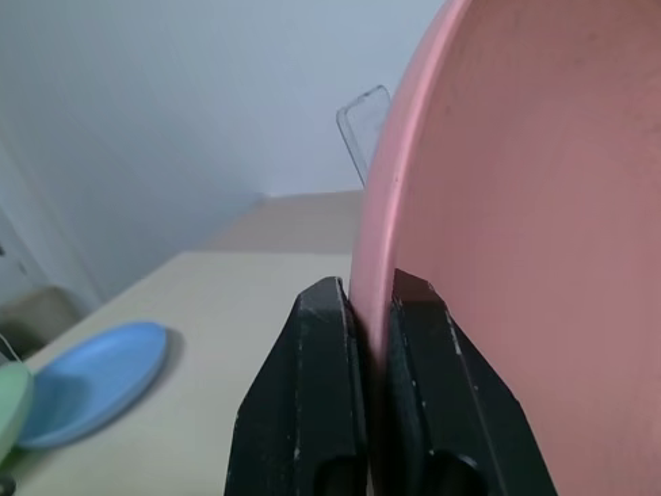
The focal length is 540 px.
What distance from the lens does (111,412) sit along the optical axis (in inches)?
19.58

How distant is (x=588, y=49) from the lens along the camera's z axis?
5.85 inches

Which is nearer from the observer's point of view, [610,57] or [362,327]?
[362,327]

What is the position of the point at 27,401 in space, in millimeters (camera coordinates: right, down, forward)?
(-290, 147, 495)

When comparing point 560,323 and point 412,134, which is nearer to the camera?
point 412,134

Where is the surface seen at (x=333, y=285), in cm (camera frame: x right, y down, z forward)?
(0.0, 0.6, 8.3)

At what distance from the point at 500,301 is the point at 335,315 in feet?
0.232

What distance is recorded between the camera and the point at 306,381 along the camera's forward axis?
6.5cm

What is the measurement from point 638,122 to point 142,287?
75.8 centimetres

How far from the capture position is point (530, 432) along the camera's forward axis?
64 millimetres

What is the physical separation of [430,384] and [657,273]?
15.5 cm

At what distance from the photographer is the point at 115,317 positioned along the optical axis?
750mm

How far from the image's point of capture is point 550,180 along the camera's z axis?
5.90 inches

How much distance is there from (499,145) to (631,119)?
0.066m

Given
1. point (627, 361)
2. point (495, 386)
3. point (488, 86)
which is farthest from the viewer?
point (627, 361)

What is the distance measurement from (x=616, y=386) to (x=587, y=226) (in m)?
0.053

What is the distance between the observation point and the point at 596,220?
167mm

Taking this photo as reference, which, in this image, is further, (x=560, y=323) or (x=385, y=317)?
(x=560, y=323)

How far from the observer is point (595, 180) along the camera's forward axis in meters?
0.165

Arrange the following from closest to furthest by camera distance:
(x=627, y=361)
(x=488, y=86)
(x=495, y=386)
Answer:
(x=495, y=386), (x=488, y=86), (x=627, y=361)

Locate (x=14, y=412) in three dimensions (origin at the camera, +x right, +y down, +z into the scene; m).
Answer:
(-0.295, 0.153, 0.481)

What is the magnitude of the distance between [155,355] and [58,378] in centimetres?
15.0

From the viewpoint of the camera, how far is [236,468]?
0.197 ft
